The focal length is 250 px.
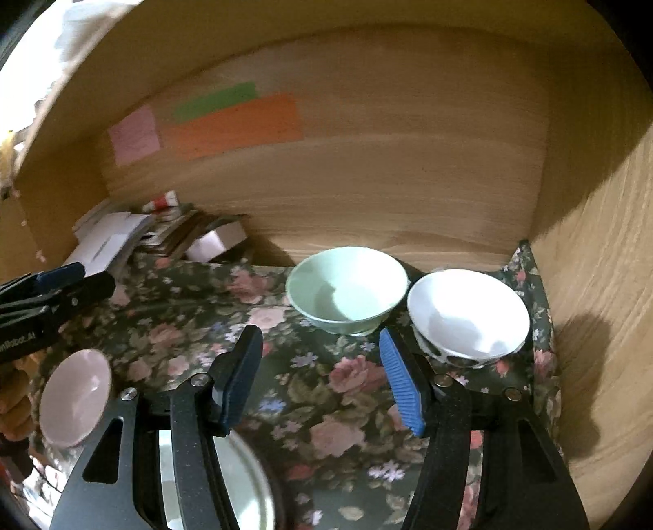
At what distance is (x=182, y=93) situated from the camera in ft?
0.845

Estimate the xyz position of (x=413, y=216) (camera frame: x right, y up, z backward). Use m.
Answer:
(0.125, 0.072, -0.315)

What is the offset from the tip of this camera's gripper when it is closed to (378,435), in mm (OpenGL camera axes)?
(51, -113, -59)

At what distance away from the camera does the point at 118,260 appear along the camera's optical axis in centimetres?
27.1

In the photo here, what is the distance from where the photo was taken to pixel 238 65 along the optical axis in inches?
8.90

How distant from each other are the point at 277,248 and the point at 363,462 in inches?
12.69

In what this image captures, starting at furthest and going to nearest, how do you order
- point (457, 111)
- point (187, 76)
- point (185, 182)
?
point (185, 182) > point (187, 76) > point (457, 111)

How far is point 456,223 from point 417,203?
6.3 centimetres

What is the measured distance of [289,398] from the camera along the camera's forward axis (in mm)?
231

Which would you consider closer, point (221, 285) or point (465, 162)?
point (465, 162)

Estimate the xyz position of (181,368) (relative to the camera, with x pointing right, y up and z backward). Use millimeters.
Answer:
(-176, -126, -269)

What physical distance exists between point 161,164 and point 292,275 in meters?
0.301

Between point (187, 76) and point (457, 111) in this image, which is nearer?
point (457, 111)

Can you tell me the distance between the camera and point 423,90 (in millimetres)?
211

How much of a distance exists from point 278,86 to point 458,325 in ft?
1.198

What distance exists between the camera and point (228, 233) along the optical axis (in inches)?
13.78

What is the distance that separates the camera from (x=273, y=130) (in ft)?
0.924

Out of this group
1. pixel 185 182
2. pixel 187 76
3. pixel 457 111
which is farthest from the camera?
pixel 185 182

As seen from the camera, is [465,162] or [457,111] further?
[465,162]

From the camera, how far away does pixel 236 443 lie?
166mm

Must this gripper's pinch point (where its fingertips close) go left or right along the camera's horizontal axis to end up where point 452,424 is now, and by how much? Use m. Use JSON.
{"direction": "right", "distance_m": 0.034}

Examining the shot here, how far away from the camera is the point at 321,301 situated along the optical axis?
1.128 ft

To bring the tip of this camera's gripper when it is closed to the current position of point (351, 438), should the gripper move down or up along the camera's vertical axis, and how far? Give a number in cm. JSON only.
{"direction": "down", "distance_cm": 11.5}

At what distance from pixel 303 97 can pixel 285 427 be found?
357 mm

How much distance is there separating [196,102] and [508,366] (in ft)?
1.700

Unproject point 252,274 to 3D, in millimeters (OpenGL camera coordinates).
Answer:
(-94, -6, -343)

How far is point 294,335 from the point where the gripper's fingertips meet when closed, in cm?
17.7
